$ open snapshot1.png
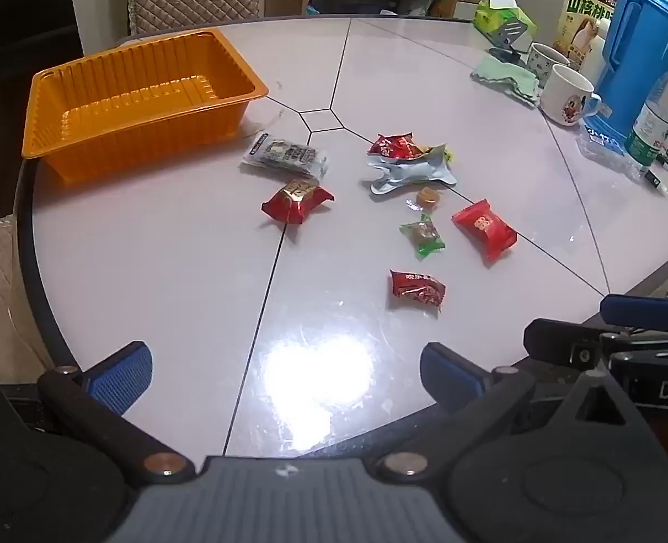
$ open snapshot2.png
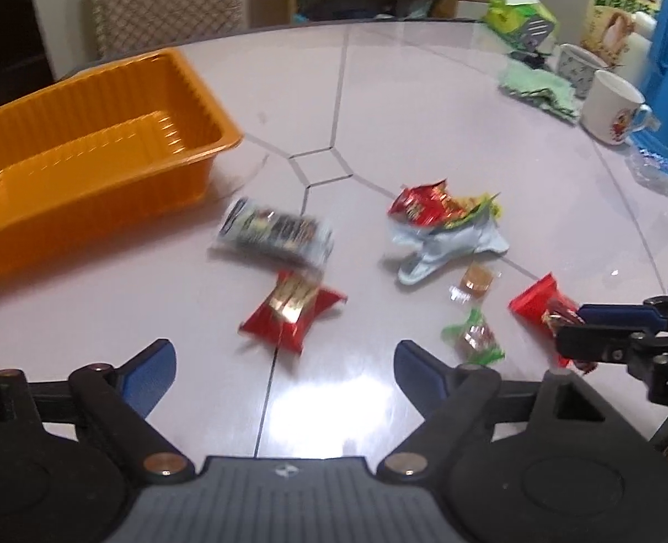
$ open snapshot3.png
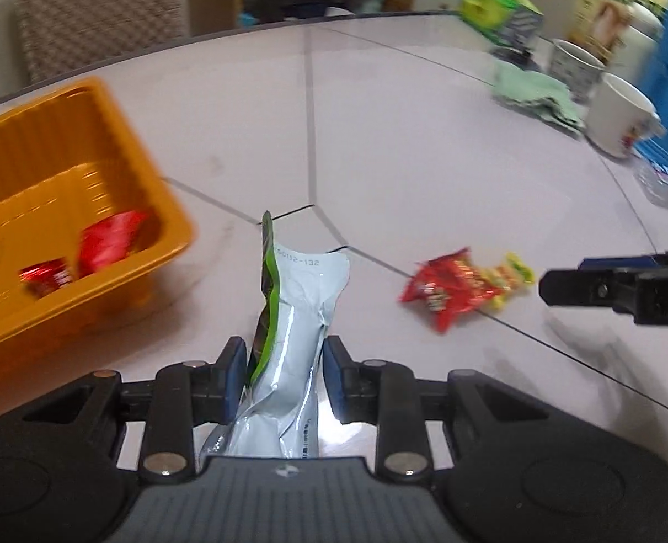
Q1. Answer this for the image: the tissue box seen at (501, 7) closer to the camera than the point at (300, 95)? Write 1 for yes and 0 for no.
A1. 0

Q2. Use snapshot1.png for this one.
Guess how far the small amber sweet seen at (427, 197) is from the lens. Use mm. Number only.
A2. 428

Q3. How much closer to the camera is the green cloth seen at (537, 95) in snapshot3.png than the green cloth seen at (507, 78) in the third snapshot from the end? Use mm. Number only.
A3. 177

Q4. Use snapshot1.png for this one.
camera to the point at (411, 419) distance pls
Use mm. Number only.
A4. 305

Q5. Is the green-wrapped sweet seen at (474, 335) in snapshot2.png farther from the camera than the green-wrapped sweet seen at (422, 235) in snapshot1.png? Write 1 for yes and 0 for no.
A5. 0

